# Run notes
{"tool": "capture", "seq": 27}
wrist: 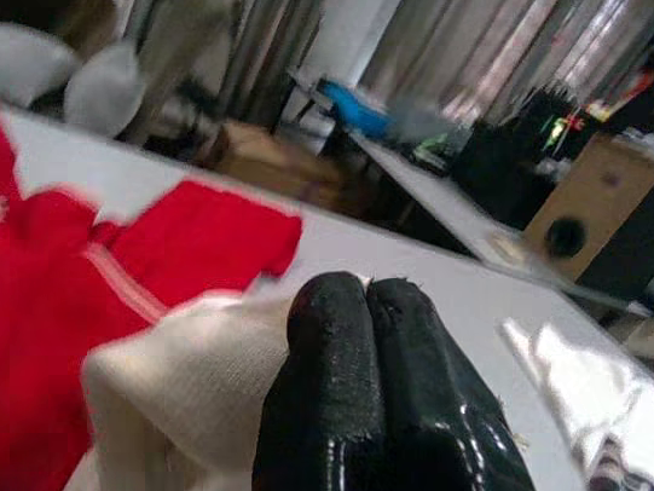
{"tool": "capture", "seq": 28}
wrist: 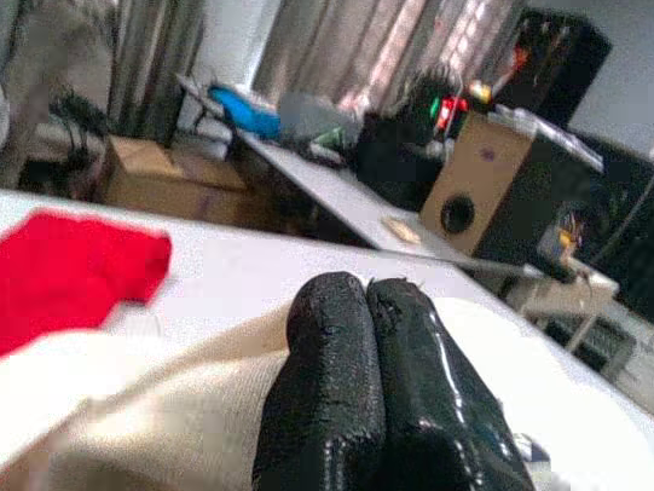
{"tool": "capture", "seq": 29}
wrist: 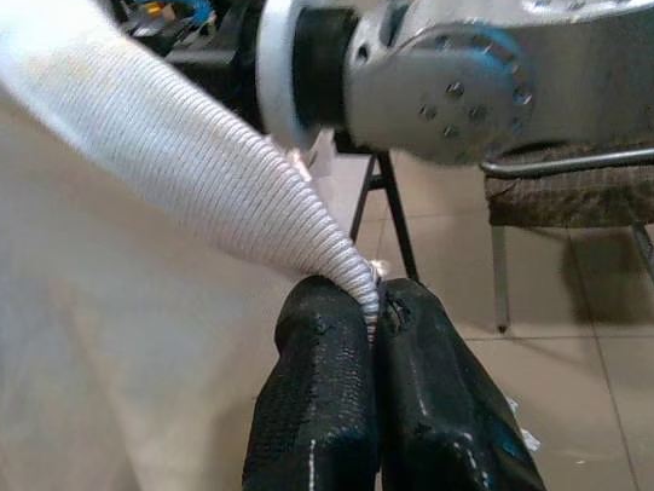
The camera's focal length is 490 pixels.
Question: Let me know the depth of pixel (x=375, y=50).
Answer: Around 0.171 meters.

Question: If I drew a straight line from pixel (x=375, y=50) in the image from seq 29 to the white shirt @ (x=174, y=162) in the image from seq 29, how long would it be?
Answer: Around 0.109 meters.

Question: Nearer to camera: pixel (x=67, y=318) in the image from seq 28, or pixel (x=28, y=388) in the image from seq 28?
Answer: Pixel (x=28, y=388) in the image from seq 28.

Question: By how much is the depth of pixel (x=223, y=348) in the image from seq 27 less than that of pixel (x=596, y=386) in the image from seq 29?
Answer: 0.844 meters.

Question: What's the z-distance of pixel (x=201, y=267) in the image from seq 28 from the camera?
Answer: Around 0.608 meters.

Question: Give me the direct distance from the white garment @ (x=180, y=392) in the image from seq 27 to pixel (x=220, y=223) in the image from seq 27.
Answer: Around 0.410 meters.

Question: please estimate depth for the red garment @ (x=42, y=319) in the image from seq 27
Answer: Around 0.228 meters.

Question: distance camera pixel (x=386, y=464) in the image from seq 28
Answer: Around 0.060 meters.

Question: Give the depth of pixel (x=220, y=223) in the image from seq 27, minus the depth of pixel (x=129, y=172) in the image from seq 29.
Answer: 0.400 meters.

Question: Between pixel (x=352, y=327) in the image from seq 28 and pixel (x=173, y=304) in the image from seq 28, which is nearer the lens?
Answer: Pixel (x=352, y=327) in the image from seq 28.

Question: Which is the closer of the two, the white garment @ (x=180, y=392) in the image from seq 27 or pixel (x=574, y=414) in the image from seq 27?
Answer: The white garment @ (x=180, y=392) in the image from seq 27.

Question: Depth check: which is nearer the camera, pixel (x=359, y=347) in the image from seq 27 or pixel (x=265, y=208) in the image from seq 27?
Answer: Pixel (x=359, y=347) in the image from seq 27.

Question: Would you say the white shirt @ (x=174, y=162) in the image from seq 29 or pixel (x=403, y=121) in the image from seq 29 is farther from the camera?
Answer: Pixel (x=403, y=121) in the image from seq 29.

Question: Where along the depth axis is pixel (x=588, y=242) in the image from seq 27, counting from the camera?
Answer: Around 1.114 meters.

